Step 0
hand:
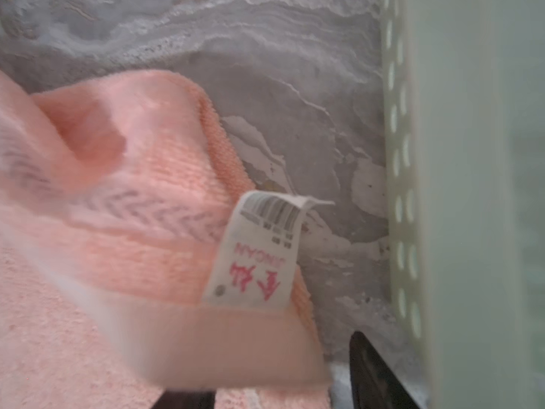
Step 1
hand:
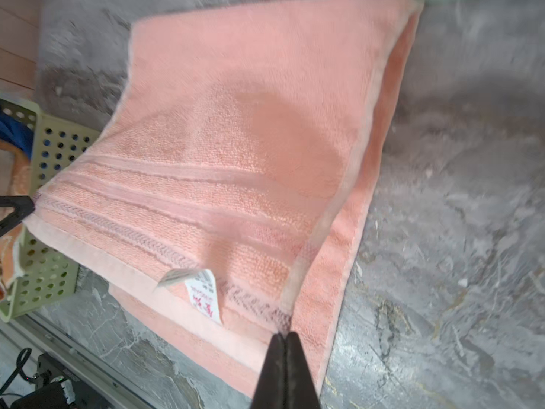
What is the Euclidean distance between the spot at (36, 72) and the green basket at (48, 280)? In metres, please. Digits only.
0.402
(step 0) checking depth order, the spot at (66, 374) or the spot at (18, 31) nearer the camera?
spot at (66, 374)
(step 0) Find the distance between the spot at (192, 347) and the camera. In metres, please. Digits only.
0.065
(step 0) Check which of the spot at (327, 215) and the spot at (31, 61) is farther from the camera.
spot at (31, 61)
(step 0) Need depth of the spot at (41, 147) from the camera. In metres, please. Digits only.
0.091
